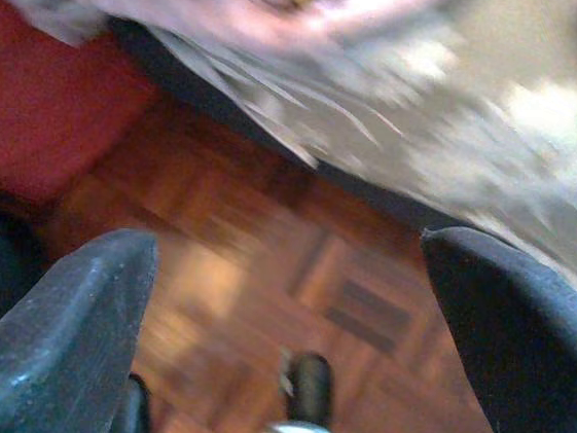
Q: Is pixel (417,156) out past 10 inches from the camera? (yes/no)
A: yes
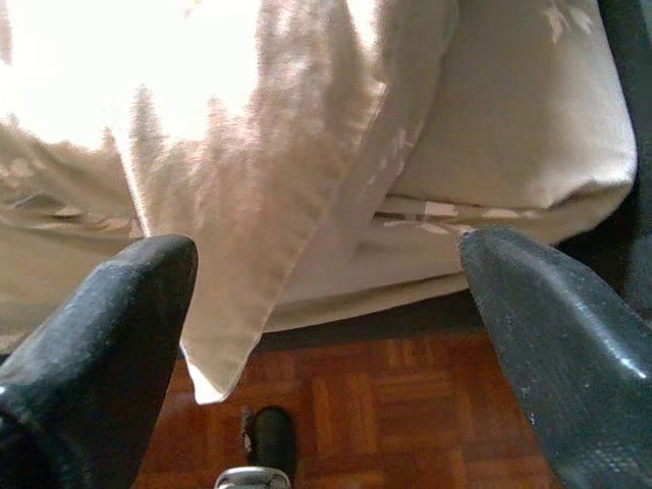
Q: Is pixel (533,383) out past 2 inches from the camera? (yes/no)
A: yes
